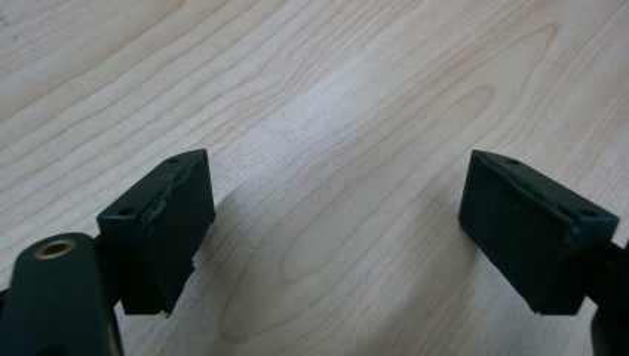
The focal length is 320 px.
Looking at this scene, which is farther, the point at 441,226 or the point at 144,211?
the point at 441,226

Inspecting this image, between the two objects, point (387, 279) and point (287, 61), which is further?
point (287, 61)

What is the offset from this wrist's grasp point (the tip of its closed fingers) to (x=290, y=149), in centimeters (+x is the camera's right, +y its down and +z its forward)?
(-1.8, -1.2, 0.1)

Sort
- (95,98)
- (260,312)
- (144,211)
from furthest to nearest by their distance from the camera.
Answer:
(95,98) > (260,312) > (144,211)

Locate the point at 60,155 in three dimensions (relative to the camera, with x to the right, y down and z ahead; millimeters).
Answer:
(-88, -8, 110)

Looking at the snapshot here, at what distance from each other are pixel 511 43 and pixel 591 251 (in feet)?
0.337

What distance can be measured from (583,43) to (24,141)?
0.220 m

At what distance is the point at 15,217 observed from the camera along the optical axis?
0.338 feet

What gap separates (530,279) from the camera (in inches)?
2.91

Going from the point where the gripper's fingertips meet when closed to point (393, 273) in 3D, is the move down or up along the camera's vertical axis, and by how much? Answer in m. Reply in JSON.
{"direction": "down", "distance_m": 0.029}

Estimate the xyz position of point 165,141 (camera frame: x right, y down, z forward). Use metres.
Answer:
(-0.053, -0.013, 0.114)

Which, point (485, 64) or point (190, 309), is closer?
point (190, 309)

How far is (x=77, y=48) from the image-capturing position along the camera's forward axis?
130mm

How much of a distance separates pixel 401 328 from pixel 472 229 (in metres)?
0.037

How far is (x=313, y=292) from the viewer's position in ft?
0.331

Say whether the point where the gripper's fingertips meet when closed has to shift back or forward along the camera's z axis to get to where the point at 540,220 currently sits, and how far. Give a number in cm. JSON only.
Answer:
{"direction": "back", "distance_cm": 4.2}

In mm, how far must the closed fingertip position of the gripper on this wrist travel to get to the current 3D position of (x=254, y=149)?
33

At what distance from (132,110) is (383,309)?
0.112 meters

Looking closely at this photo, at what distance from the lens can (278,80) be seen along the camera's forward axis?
12.4cm

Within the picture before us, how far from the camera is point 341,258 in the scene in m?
0.104

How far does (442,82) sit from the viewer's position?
12.5 centimetres

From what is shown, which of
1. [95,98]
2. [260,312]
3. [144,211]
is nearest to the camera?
[144,211]

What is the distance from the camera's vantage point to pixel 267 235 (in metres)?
0.106

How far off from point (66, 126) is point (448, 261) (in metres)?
0.141

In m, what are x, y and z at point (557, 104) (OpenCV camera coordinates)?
(0.091, -0.028, 0.120)

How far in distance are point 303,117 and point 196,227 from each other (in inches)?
2.17

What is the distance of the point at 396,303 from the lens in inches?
3.97
